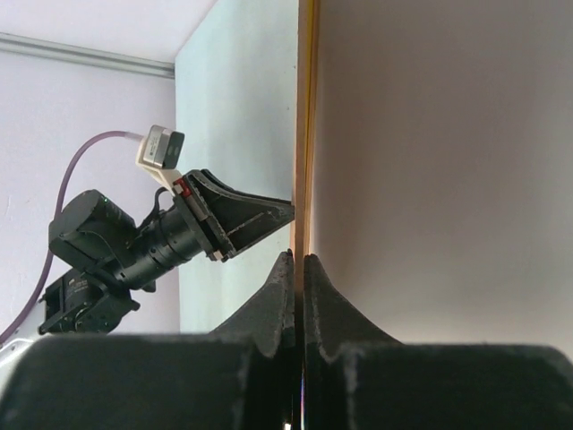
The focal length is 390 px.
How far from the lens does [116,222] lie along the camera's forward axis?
0.40m

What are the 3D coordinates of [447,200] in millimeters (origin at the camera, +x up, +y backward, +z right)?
(10, -249, 106)

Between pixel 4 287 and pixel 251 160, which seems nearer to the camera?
pixel 251 160

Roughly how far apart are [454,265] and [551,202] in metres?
0.07

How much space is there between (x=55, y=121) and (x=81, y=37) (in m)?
0.19

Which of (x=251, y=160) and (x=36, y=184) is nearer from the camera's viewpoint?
(x=251, y=160)

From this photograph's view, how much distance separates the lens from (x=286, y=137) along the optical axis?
47.7 cm

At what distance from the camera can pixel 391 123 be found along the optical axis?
261 millimetres

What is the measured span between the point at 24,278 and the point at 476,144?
3.027 feet

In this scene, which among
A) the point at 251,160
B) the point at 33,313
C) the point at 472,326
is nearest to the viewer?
the point at 472,326

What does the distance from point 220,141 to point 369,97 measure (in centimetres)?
44.4

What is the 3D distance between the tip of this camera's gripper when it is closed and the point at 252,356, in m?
0.12

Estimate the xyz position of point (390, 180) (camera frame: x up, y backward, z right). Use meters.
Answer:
(0.024, -0.265, 0.073)

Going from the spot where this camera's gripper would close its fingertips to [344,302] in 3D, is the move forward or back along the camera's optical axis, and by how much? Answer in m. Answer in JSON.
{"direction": "back", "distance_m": 0.056}

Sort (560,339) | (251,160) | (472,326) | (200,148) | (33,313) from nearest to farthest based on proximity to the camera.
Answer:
(560,339)
(472,326)
(33,313)
(251,160)
(200,148)

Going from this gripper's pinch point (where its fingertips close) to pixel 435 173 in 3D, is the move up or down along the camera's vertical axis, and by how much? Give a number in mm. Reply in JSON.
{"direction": "up", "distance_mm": 45}

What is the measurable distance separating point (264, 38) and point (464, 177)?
0.38 m

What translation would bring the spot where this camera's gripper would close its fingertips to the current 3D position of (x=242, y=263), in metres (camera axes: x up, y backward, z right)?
(-0.058, -0.453, -0.073)

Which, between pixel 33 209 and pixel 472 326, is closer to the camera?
pixel 472 326

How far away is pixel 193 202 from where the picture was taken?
397mm

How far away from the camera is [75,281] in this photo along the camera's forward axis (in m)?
0.43

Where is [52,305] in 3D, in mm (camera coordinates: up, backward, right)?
(-98, -428, -254)

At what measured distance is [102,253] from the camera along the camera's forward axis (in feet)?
1.32

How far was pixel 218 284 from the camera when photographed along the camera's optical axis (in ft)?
2.28

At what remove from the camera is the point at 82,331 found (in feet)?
1.36

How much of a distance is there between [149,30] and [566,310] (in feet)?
2.77

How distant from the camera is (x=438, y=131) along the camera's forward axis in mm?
249
